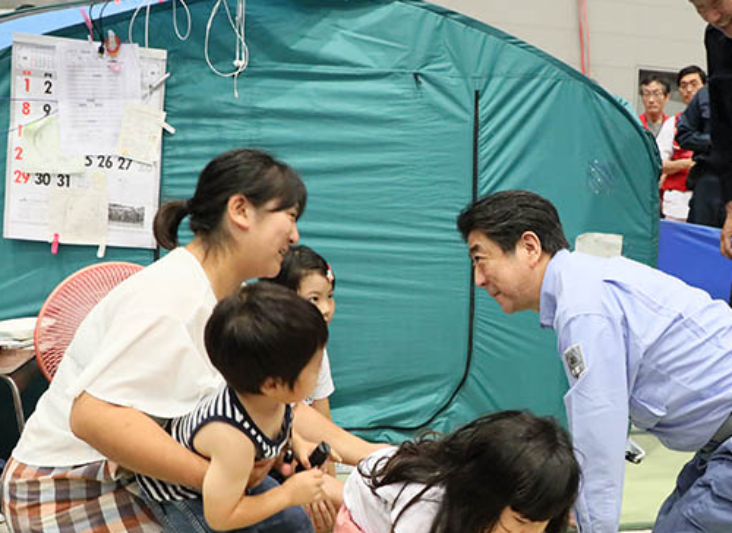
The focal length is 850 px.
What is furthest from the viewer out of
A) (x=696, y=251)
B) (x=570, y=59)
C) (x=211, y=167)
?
(x=570, y=59)

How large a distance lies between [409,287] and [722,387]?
1318mm

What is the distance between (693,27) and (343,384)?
4660 mm

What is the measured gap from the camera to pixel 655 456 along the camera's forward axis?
2869 millimetres

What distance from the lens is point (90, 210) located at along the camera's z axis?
2737 millimetres

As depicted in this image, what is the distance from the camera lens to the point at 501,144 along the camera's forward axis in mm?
2918

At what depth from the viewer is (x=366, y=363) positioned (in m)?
2.90

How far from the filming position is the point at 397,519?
57.2 inches

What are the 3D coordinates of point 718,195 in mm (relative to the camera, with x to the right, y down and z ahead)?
(1715, -349, 4037)

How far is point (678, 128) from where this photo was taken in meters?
4.35

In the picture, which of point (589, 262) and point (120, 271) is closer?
point (589, 262)

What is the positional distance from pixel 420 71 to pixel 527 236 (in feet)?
4.22

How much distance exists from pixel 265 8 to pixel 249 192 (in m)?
1.35

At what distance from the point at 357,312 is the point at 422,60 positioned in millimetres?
864

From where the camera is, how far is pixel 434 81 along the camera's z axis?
2.88 meters

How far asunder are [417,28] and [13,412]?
1750 millimetres

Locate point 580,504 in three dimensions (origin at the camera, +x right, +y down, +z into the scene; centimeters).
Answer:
(43, 47, 164)

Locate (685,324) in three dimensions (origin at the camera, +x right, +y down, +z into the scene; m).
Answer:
(0.68, 0.12, 1.75)

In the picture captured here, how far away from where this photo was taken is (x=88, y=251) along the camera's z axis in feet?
9.08

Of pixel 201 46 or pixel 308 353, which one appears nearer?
pixel 308 353

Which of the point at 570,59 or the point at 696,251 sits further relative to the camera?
the point at 570,59

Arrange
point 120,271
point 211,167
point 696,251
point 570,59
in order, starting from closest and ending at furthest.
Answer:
point 211,167 < point 120,271 < point 696,251 < point 570,59

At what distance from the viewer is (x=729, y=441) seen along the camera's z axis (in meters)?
1.78
